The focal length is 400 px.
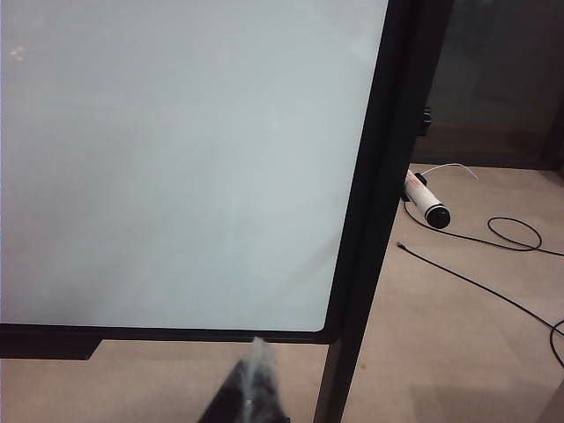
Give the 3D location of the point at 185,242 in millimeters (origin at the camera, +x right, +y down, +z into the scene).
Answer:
(-85, 27, 334)

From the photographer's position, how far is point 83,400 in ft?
3.418

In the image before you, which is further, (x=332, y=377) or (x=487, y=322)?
(x=487, y=322)

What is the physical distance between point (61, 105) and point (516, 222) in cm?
218.8

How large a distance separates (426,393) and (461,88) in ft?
5.983

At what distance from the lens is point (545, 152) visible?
98.70 inches

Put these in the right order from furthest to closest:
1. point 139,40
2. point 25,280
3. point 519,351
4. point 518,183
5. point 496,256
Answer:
point 518,183 → point 496,256 → point 519,351 → point 25,280 → point 139,40

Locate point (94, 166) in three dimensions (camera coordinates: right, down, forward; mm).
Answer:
(-142, -33, 297)

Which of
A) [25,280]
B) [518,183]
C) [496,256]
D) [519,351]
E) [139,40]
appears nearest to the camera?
[139,40]

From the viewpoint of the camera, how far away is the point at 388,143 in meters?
0.285

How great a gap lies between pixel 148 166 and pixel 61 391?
103.6cm

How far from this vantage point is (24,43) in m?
0.254

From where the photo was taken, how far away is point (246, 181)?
309mm

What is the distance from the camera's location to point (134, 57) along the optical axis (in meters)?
0.261

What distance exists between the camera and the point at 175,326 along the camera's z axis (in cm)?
37.9

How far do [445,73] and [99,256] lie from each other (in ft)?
7.724

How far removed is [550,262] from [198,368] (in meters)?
1.518

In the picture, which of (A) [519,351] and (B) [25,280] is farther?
(A) [519,351]

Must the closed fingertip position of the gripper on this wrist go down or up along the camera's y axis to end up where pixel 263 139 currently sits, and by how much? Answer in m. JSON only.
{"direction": "up", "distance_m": 0.089}

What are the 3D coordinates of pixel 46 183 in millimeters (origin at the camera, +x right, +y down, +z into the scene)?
(-181, -20, 303)

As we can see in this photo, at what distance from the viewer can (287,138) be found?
0.293 metres

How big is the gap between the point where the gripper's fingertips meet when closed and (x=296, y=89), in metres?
0.217

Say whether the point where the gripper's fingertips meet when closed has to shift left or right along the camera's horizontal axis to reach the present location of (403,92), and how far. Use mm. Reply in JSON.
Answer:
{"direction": "right", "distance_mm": 86}

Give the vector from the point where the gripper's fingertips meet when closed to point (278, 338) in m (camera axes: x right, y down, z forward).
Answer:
(0.001, 0.088, 0.295)

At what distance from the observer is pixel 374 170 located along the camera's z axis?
0.989 ft

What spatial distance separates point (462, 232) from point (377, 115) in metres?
1.783
